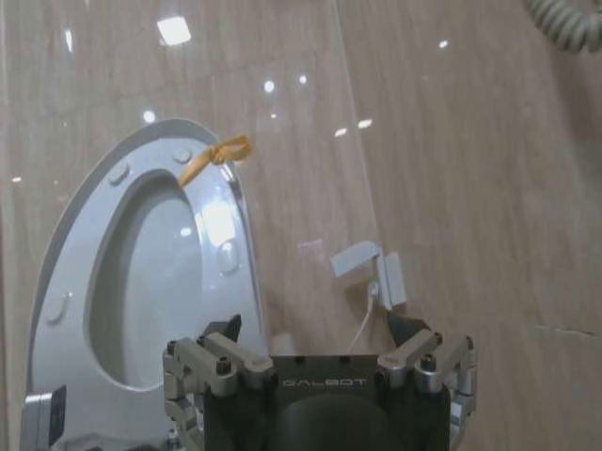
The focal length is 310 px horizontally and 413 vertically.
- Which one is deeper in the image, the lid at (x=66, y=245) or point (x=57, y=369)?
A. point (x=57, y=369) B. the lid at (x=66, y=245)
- B.
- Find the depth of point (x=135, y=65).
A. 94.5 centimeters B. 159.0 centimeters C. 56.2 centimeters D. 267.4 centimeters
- A.
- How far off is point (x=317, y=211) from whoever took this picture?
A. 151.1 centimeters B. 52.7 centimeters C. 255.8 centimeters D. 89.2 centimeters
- D.
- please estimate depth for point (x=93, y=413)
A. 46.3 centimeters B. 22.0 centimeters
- A.
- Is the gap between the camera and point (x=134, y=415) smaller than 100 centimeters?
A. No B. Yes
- B.
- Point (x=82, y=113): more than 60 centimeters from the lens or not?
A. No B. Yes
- B.
